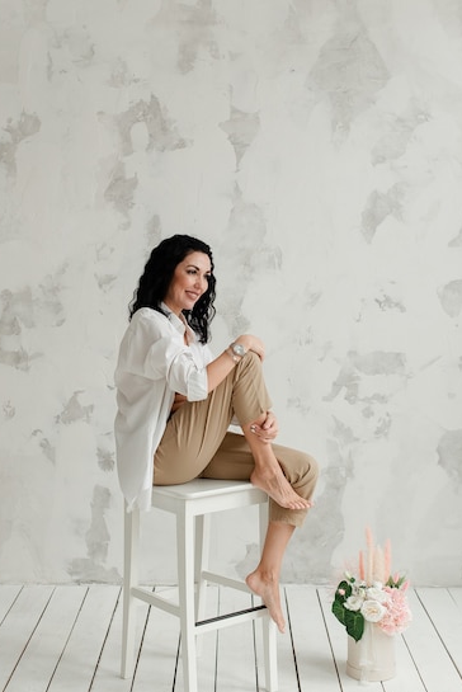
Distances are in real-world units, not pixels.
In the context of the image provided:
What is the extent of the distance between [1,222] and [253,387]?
4.48 ft

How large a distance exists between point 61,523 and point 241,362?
1298 mm

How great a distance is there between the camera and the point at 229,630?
297 cm

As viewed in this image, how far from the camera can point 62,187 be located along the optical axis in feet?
11.1

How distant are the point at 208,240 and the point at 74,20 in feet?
3.03

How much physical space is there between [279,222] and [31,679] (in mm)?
1752

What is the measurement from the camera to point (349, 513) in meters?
3.46

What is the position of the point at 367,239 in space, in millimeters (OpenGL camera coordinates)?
(495, 387, -3401)

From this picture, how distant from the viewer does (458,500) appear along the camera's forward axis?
3465 mm

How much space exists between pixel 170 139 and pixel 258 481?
1431 millimetres

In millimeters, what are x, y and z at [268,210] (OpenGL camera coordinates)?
(135, 491, -3388)

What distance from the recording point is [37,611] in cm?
315

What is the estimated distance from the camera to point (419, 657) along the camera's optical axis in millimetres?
2750

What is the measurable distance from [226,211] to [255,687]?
1649 millimetres

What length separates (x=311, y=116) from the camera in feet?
11.1

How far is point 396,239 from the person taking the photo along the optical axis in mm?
3406

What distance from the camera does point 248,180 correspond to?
338 centimetres

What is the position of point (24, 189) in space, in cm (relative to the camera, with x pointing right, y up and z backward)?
(-75, 56, -338)
